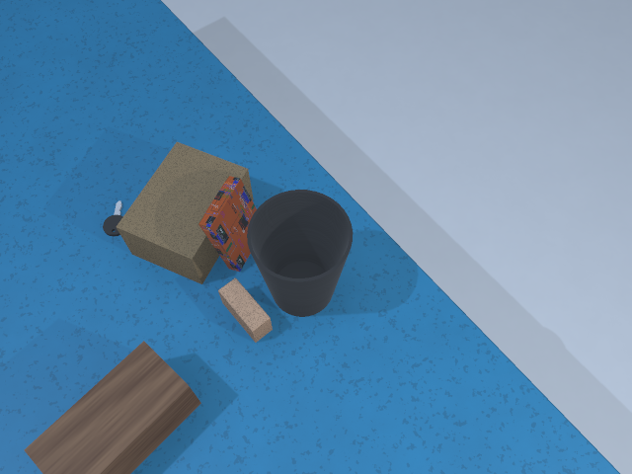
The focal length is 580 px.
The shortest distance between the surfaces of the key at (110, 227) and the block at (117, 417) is 15.3 cm.
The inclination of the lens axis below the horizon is 61 degrees.
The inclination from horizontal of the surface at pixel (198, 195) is 0 degrees.
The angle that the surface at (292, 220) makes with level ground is 83 degrees.
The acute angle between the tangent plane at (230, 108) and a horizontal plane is 0 degrees.
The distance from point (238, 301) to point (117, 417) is 14.7 cm.
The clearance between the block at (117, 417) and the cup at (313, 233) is 11.0 cm.
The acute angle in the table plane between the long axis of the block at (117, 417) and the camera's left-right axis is 48 degrees.
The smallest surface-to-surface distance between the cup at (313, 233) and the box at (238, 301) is 1.6 cm.
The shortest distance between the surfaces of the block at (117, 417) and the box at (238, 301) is 7.5 cm.
